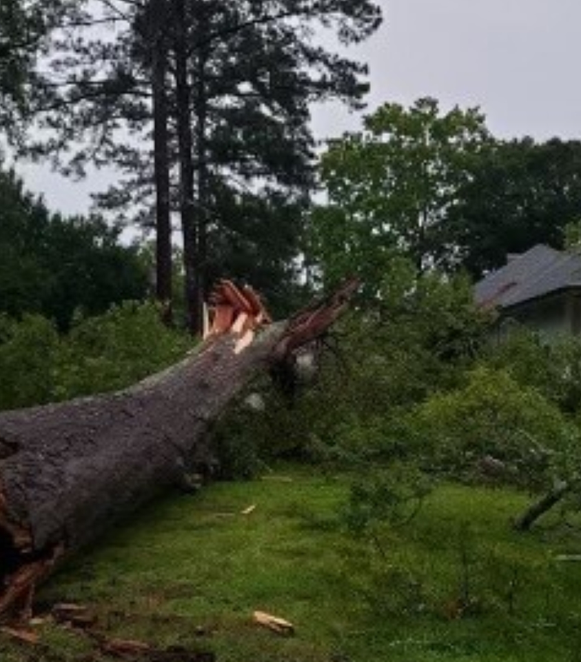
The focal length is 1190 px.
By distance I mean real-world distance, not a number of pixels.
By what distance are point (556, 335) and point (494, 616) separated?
322 inches

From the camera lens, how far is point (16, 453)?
546 cm

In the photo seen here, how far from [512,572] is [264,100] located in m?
21.8

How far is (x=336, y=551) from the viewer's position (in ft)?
20.9

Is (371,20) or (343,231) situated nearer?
(371,20)

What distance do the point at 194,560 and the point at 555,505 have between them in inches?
97.6

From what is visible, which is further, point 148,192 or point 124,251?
point 124,251

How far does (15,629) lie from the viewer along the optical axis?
4.75 meters

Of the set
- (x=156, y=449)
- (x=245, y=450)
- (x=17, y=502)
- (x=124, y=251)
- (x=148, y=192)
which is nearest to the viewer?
(x=17, y=502)

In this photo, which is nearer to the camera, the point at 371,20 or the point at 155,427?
the point at 155,427

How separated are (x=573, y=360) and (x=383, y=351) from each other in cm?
190

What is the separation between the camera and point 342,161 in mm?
43795

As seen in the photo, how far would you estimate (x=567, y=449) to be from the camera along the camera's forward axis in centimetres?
574

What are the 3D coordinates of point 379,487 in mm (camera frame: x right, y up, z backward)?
(423, -743, -5634)

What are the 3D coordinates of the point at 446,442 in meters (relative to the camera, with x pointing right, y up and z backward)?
(0.78, -0.56, -5.95)

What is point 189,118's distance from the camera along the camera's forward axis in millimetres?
26464

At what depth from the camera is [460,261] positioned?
168 feet

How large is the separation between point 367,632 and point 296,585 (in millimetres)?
701

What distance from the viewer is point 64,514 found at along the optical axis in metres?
5.56

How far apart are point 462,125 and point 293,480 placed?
3775 cm

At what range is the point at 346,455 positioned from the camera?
6.01 meters

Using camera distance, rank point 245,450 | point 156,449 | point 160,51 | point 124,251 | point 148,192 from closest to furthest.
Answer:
point 156,449
point 245,450
point 160,51
point 148,192
point 124,251

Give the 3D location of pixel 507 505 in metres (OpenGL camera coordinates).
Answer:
(1.46, -1.17, -7.93)
